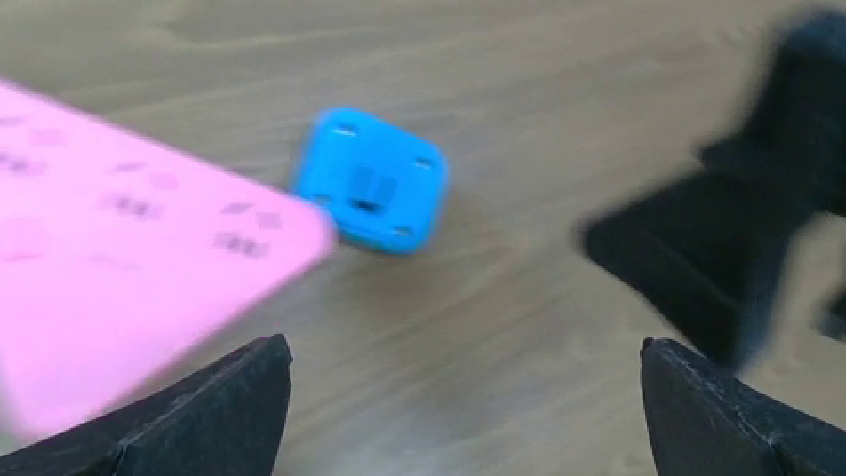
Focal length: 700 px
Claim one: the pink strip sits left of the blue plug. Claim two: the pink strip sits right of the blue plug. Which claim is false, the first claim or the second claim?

the second claim

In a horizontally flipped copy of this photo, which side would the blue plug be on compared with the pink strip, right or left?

left

